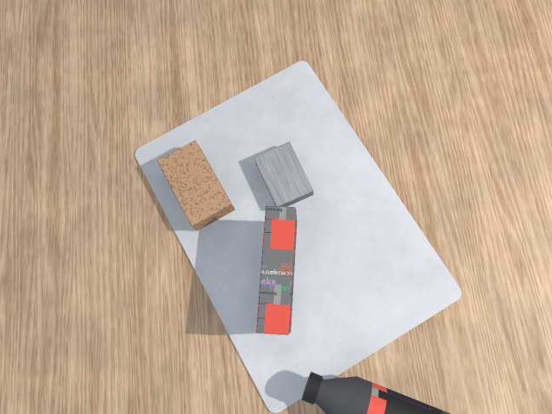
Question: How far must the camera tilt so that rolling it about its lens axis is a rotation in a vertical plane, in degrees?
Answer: Roughly 76 deg

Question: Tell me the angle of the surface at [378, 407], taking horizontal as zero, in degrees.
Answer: Roughly 21 deg

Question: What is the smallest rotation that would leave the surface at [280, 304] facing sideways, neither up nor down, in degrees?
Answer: Roughly 90 deg

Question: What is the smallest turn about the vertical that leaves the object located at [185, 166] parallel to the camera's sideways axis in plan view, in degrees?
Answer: Roughly 61 deg

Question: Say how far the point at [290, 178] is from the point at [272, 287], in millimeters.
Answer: Roughly 148 mm

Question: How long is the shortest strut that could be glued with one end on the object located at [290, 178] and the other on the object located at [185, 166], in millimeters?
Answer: Roughly 47 mm

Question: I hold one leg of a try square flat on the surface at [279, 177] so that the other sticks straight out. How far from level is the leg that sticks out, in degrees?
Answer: Roughly 90 deg

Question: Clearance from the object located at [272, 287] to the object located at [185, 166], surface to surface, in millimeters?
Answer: Roughly 48 mm

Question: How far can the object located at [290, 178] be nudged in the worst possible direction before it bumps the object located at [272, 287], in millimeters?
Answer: Roughly 13 mm

